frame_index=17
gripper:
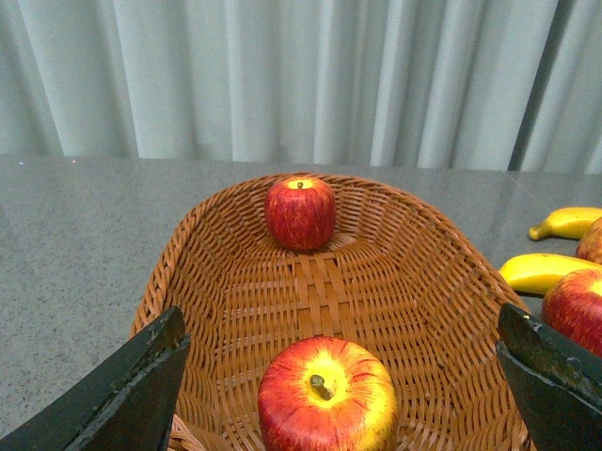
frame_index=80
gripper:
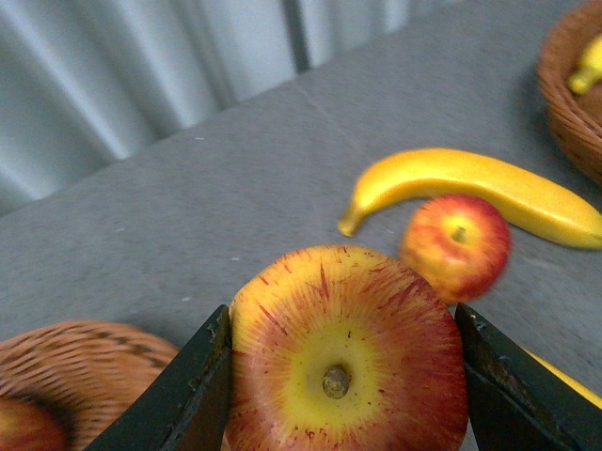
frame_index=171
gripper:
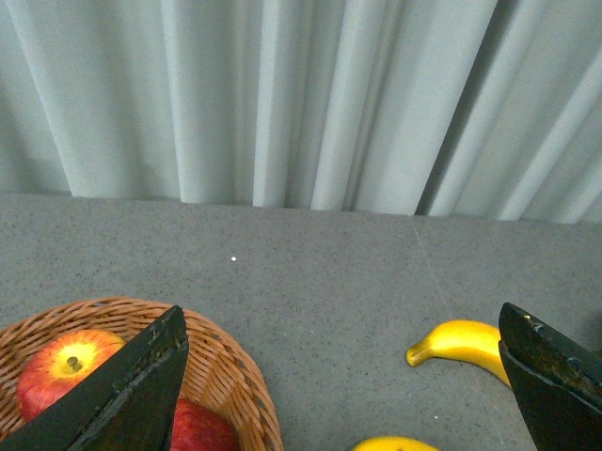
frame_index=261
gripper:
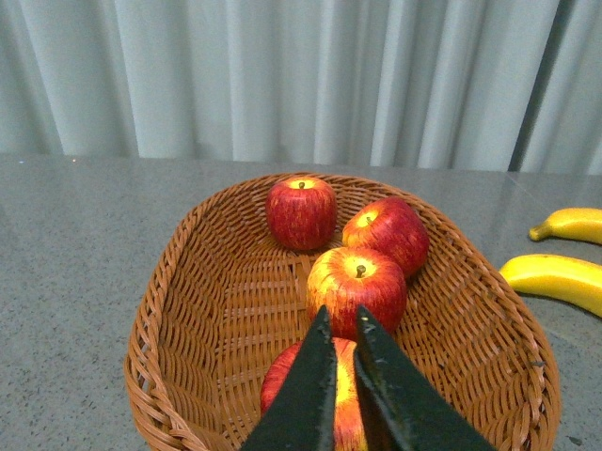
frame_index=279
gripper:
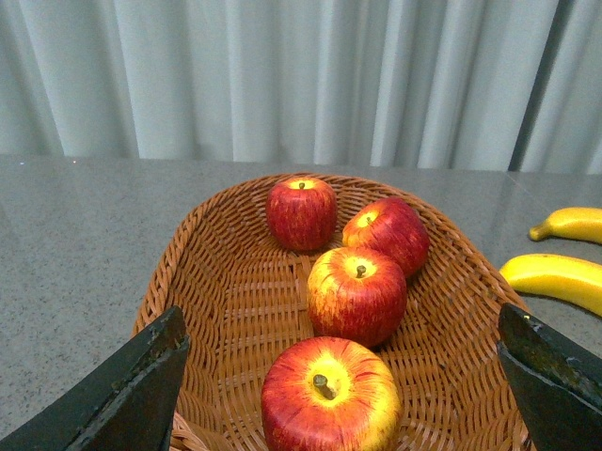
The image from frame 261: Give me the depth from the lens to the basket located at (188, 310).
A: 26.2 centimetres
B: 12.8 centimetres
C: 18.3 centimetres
A
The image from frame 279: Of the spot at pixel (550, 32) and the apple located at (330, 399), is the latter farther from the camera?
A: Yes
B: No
B
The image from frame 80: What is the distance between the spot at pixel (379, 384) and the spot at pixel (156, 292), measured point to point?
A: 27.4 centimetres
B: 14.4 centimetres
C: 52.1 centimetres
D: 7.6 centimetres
A
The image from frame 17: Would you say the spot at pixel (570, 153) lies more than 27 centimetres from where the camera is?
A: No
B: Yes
B
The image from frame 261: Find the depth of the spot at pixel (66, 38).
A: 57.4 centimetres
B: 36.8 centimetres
A
